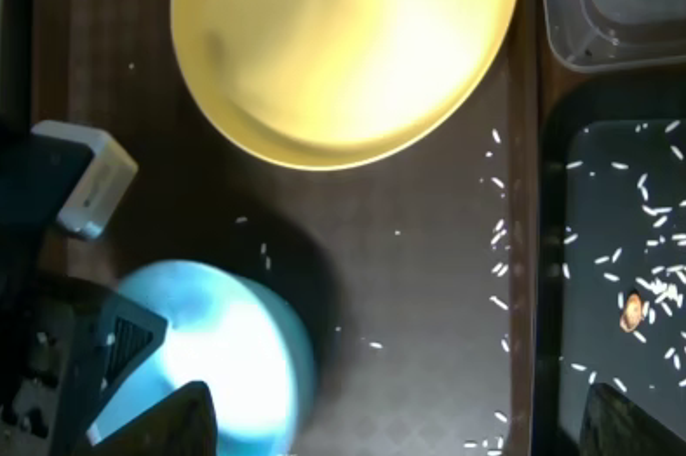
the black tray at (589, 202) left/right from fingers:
9 cm right
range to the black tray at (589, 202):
25 cm
